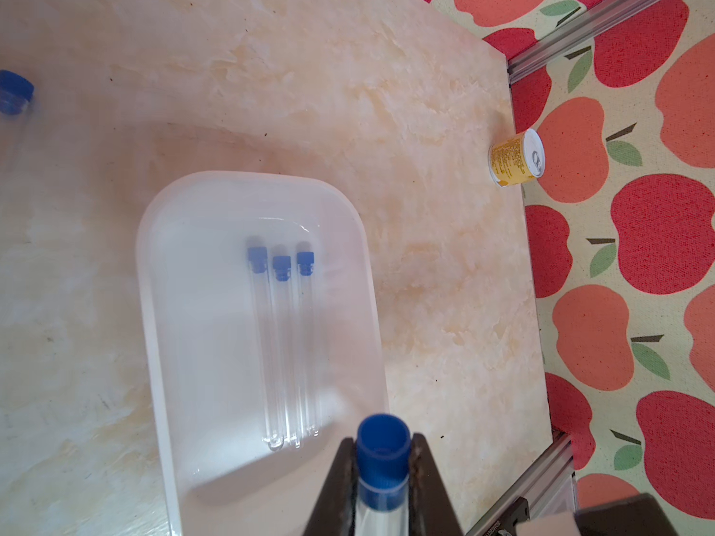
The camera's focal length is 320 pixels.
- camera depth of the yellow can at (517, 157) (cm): 52.0
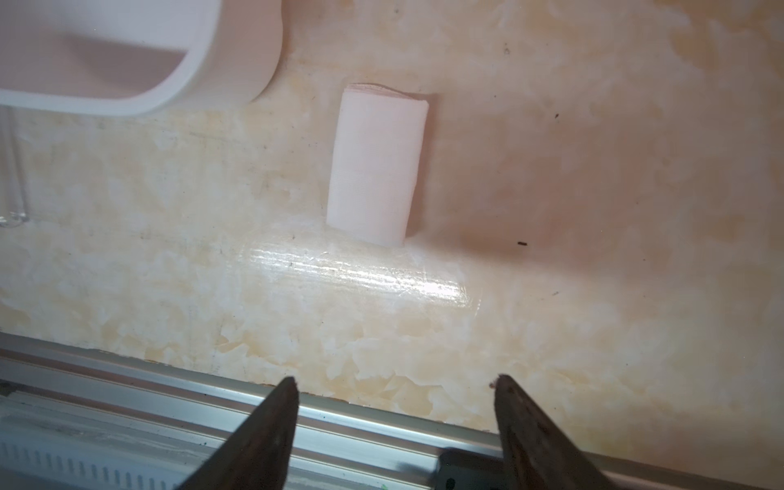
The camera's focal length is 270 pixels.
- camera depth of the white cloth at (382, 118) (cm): 15.3
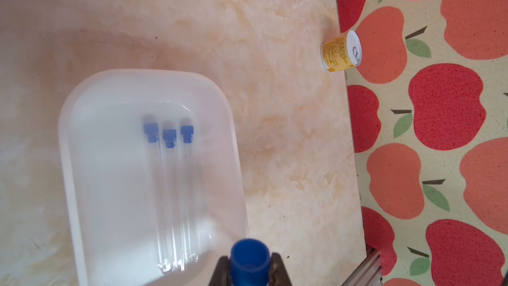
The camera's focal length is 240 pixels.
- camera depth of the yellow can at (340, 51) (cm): 52.2
